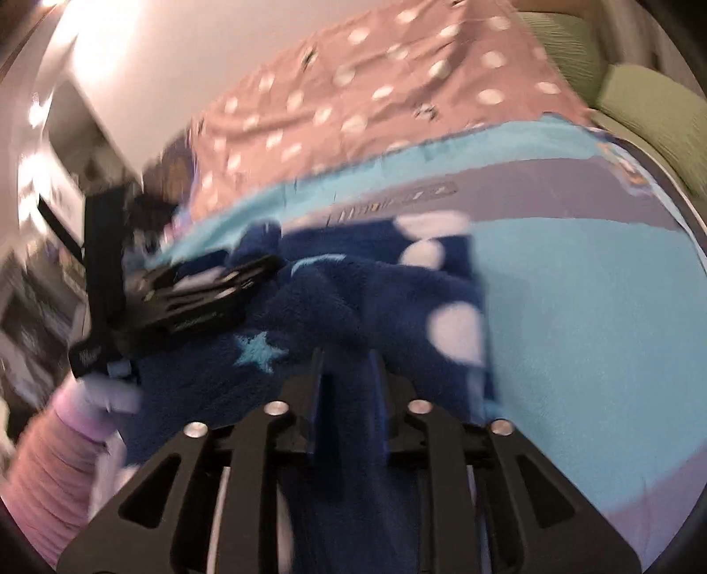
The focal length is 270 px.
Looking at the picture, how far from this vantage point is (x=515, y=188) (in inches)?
10.12

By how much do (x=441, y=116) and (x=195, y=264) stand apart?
0.661 meters

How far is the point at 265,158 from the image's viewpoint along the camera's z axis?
0.789 meters

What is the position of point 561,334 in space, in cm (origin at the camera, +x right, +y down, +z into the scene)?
(13.9, 3.0, 13.8)

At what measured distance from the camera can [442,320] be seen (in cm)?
10.9

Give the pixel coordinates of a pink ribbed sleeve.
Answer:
[44,464]

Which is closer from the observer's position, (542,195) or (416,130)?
(542,195)

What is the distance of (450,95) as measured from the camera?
22.97 inches

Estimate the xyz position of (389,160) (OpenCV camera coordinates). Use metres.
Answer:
(0.087, -0.286, 0.561)

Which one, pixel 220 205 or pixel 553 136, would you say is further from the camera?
pixel 220 205

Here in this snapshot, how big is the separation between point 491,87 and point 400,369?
2.753ft

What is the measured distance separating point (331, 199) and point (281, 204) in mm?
148

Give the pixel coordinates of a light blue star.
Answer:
[259,351]

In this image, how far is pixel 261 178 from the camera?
2.363 ft

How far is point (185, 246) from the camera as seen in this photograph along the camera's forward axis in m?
0.710

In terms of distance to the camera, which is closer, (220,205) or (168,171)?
(220,205)

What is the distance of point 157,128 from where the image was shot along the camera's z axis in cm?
108.0

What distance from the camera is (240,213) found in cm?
64.9

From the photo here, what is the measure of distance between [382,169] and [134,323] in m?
0.562
